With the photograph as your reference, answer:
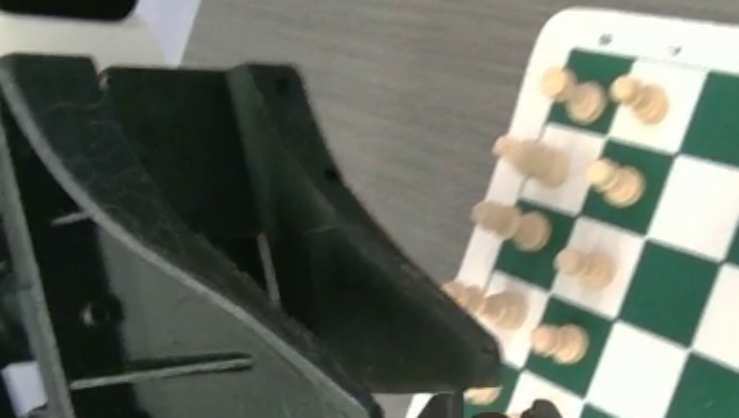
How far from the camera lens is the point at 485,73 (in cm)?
43.0

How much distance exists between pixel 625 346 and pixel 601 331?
0.57 inches

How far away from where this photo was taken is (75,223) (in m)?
0.21

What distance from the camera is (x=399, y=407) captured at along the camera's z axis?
0.41 metres

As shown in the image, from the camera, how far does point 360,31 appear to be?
0.52 meters

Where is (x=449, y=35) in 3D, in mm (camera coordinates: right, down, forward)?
(45, -93, 457)

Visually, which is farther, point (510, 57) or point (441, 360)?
point (510, 57)

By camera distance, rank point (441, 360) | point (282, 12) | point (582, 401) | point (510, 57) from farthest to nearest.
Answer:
1. point (282, 12)
2. point (510, 57)
3. point (582, 401)
4. point (441, 360)

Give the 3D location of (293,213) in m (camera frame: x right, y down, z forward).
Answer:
(-0.020, 0.002, 0.238)

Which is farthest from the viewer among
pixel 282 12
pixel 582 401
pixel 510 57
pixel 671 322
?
pixel 282 12

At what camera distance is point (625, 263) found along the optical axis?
0.34m

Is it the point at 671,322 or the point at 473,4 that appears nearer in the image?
the point at 671,322

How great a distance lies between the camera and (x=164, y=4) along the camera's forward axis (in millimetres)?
677

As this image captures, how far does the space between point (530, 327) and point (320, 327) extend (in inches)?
6.37

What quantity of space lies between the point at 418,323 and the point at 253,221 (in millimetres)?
62

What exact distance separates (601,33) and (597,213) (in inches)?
3.41

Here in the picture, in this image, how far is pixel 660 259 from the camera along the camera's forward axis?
12.91 inches

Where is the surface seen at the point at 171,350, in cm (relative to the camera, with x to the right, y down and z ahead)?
(-4.6, 3.4, 20.3)

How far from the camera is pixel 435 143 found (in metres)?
0.45

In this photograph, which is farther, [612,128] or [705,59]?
[612,128]

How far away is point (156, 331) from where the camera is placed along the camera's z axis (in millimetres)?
206

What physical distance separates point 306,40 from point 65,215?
0.36 meters

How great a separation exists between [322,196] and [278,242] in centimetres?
1.9
